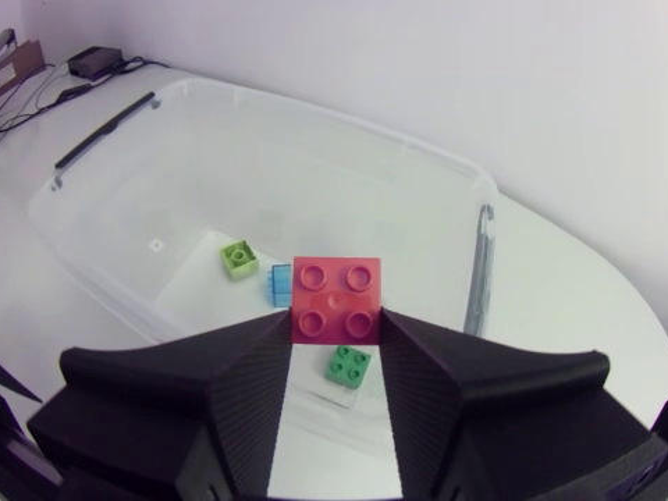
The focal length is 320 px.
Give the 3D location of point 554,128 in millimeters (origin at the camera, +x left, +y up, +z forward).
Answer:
(-326, 176, 359)

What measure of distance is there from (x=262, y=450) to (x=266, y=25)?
0.615 metres

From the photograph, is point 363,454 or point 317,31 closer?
point 363,454

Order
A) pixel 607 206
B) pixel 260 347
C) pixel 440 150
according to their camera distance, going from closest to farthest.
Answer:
1. pixel 260 347
2. pixel 440 150
3. pixel 607 206

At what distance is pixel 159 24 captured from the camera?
1.794 feet

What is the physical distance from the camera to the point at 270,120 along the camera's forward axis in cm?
23.3

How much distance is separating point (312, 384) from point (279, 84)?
53.5 centimetres

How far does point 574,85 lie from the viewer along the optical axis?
11.70 inches

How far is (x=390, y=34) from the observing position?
388mm

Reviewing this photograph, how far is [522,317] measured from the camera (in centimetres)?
33.6

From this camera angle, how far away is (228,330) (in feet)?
0.241

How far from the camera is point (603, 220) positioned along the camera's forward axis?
0.400 m

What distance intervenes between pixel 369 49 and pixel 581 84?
12.89 inches

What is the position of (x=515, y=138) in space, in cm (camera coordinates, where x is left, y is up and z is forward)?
(-27.9, 16.9, 40.7)

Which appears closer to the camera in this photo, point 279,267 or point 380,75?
point 279,267

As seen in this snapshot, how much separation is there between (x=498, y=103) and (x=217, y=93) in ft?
1.258

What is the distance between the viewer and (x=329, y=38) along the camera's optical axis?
1.431ft

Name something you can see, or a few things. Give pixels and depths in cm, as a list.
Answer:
- light green brick [238,258]: 32.5 cm
- container [323,113]: 21.6 cm
- pale blue brick [279,283]: 29.6 cm
- red brick [337,295]: 10.5 cm
- teal brick [351,365]: 26.5 cm
